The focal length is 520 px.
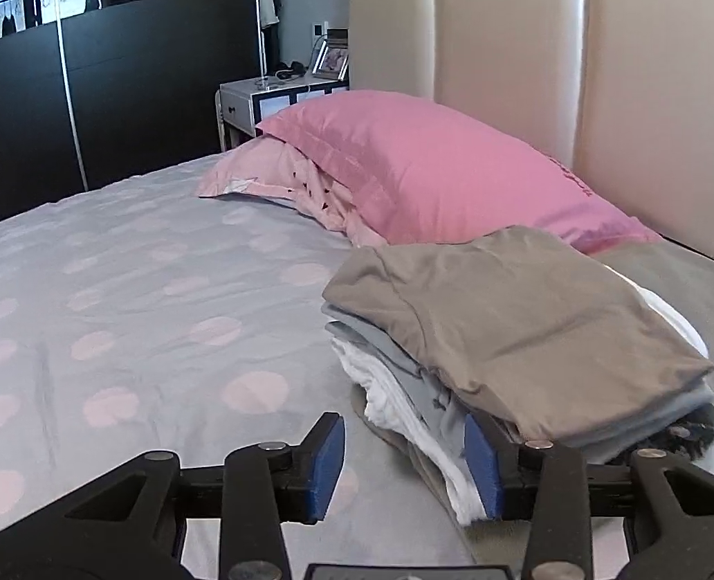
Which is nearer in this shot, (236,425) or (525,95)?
(236,425)

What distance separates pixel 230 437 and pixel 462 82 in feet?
3.232

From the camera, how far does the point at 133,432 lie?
0.517 meters

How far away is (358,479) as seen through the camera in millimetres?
451

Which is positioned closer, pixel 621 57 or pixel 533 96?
pixel 621 57

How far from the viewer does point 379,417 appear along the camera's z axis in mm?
386

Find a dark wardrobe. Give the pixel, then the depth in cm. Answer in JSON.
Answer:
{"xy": [59, 12], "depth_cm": 170.5}

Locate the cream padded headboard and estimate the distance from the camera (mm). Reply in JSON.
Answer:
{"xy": [682, 67], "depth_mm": 656}

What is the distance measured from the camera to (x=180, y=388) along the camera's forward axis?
1.898 ft

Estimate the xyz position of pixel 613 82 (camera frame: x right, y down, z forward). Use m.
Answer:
(0.449, -0.376, 0.788)

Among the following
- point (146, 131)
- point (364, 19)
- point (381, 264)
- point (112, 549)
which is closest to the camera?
point (112, 549)

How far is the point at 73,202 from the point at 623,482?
1.442 metres

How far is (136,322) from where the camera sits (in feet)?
2.338

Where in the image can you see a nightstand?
(267,102)

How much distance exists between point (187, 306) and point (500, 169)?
51.3 cm

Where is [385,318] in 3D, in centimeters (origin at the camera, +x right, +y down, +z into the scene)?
(2.2, 2.2, 40.5)

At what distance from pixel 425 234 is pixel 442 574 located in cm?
64.4

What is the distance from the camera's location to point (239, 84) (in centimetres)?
184.3

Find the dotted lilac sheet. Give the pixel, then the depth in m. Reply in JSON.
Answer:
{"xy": [59, 324], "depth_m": 0.722}

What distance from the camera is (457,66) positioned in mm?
1140

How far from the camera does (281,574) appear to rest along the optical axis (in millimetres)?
61
